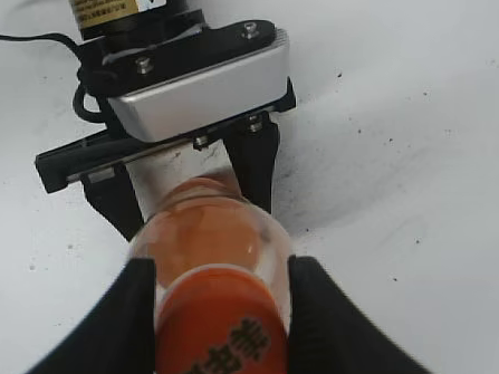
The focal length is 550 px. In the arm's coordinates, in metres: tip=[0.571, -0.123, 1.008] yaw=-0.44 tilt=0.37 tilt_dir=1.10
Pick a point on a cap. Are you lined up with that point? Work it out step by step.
Cap: at (223, 357)
Where the gripper would land: (224, 304)
Gap right in the picture ~ 0.000 m
Gap up in the picture ~ -0.007 m
Picture right, in the arm's axes = (cos(yaw), sin(yaw)) = (cos(-0.44), sin(-0.44)) = (0.905, -0.426)
Picture up, in the arm's axes = (-sin(yaw), cos(yaw)) = (0.426, 0.905)
Move = gap right * picture right + gap up * picture up = 0.000 * (0.905, -0.426) + (-0.007) * (0.426, 0.905) = (-0.003, -0.006) m
New position = tip + move = (0.571, -0.123) + (-0.003, -0.006) = (0.568, -0.129) m
Distance to move = sqrt((-0.003)**2 + (-0.006)**2) = 0.007 m
Lined up (within 0.02 m)? 0.007 < 0.02, so yes
